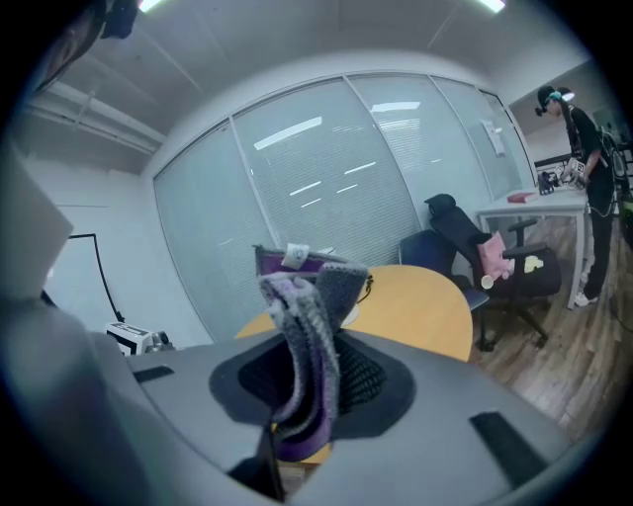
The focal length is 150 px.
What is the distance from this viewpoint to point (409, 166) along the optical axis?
0.993 meters

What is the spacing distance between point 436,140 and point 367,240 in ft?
3.890

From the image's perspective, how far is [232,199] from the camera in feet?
3.411

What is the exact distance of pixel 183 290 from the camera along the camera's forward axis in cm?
111.6

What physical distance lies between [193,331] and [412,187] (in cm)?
228.9

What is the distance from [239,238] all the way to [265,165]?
59.8 cm

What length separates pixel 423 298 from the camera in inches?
17.06

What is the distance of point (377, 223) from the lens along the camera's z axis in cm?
105.6

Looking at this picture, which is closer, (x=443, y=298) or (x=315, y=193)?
(x=443, y=298)

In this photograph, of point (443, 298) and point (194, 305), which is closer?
point (443, 298)

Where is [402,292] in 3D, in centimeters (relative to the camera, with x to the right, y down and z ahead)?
(33.0, 15.6, 53.3)

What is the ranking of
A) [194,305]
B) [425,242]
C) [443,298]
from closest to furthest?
1. [443,298]
2. [425,242]
3. [194,305]

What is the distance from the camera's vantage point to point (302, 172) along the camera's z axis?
1.019m

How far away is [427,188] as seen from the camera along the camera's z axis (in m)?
1.010

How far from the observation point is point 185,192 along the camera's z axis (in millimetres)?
1030

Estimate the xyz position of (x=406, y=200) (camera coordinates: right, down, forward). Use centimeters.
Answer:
(68.4, -40.8, 103.1)

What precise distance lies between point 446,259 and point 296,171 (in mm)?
1282
